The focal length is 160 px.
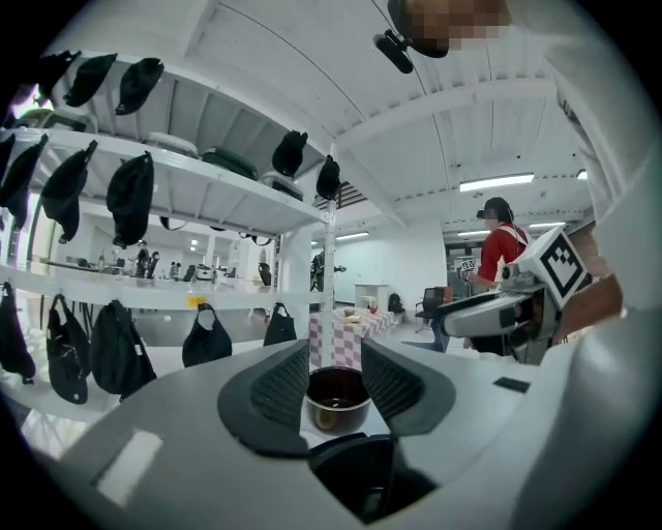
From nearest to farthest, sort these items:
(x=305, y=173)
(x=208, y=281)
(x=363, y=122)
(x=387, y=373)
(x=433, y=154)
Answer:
1. (x=387, y=373)
2. (x=305, y=173)
3. (x=363, y=122)
4. (x=433, y=154)
5. (x=208, y=281)

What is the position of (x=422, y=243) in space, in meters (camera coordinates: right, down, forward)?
(2.423, -0.522, 3.916)

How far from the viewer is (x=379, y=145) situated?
182.8 cm

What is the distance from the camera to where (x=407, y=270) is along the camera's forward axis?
4.075 meters

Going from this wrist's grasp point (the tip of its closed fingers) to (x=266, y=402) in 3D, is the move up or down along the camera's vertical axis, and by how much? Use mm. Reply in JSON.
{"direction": "down", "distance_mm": 19}

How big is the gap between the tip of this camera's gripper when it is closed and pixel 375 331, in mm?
1326

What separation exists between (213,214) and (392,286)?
431.2 centimetres

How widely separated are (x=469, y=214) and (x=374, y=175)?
9.644 ft

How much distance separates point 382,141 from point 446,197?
6.154 ft

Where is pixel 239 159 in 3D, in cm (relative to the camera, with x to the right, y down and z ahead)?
(-46.4, -51.0, 62.4)

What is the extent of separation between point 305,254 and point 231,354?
0.936 m

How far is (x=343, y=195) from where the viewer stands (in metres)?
4.255

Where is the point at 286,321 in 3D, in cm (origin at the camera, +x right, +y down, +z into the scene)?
(-17.2, 21.2, 53.6)

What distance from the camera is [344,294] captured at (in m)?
5.059

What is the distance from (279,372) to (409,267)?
14.754 feet

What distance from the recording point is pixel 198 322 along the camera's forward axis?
35.4cm

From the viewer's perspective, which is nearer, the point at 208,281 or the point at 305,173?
the point at 305,173

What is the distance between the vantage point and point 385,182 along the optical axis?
269.8 cm

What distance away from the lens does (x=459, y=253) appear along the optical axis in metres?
4.181

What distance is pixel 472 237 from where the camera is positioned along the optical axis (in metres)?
3.995

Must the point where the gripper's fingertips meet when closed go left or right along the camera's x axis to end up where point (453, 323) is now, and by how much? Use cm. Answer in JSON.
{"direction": "right", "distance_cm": 11.6}

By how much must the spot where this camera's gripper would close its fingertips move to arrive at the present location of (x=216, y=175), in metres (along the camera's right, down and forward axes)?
(-0.404, -0.351, 0.309)

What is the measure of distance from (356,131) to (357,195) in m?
2.458

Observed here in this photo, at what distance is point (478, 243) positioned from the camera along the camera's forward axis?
389.5 centimetres

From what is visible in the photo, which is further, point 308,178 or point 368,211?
point 368,211

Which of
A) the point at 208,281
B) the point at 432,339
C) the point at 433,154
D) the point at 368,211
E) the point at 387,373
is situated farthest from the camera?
the point at 208,281
